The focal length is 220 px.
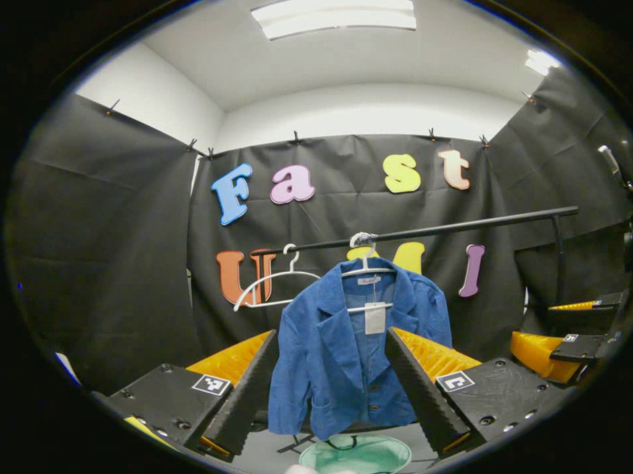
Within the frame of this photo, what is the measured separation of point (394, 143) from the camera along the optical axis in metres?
0.939

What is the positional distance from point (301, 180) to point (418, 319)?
0.822 metres

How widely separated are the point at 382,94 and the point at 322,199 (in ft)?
4.726

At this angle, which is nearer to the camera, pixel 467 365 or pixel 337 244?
pixel 467 365

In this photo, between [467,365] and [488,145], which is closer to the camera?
[467,365]

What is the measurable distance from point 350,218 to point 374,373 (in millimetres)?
690

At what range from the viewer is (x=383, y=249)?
2.749 feet

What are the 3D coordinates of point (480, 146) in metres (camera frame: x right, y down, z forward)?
(0.919, -0.601, 0.824)

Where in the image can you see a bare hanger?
[271,289]

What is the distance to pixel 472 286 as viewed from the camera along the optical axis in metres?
0.723

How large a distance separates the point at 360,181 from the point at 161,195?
0.972 m

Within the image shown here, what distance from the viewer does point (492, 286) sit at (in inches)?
26.88

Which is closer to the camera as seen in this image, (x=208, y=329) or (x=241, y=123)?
(x=208, y=329)

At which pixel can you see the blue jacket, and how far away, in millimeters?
[350, 349], 389 millimeters

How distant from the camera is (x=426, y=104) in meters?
1.271

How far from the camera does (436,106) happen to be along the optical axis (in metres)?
1.238

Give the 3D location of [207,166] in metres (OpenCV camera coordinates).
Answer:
(-0.655, -0.475, 1.071)

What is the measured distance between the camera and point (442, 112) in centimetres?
121.3

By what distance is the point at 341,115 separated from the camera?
1419 millimetres
